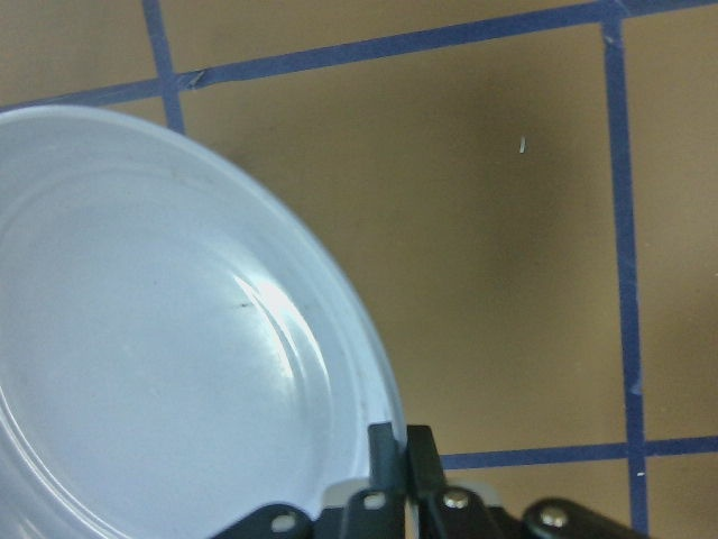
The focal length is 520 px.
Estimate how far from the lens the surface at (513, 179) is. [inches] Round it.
Roughly 11 in from the viewpoint.
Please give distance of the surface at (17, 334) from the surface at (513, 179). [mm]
~238 mm
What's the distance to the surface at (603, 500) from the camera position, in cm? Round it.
About 30 cm.
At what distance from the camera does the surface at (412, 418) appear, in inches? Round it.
Close to 12 in.
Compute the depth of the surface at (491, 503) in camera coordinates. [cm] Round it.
Approximately 12 cm.
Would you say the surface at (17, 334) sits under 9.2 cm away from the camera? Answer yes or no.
no
